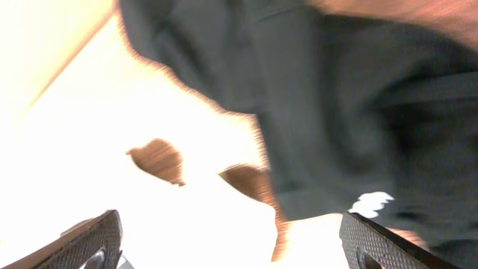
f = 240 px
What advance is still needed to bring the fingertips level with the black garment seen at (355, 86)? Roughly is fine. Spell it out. Two inches.
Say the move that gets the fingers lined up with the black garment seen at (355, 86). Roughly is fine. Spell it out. Right by two inches; up by two inches.
